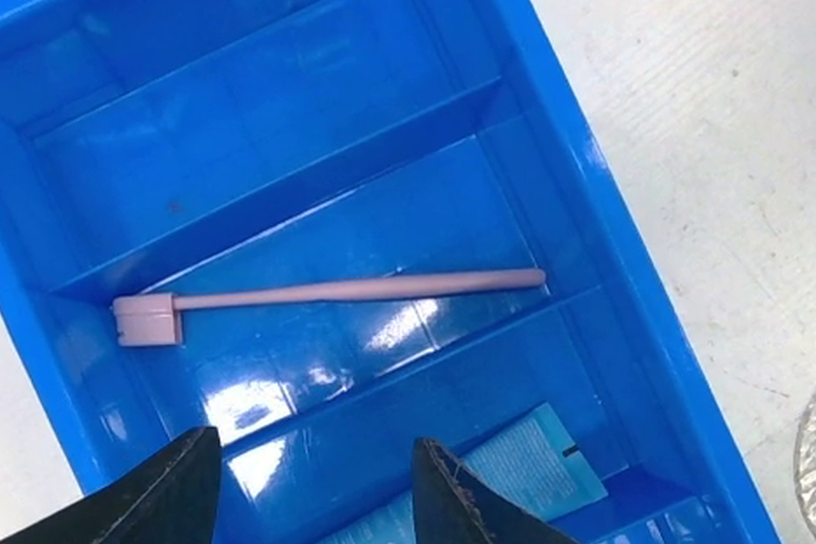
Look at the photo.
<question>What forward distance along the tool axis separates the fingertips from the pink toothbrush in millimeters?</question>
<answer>115</answer>
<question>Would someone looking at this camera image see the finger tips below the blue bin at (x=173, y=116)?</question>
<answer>yep</answer>
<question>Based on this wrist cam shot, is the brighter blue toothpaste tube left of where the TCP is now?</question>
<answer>nope</answer>
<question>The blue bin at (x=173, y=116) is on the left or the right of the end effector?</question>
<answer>left</answer>
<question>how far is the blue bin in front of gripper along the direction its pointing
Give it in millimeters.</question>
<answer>196</answer>
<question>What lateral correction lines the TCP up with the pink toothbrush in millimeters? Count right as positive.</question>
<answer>-74</answer>
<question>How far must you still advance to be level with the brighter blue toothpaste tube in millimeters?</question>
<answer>70</answer>
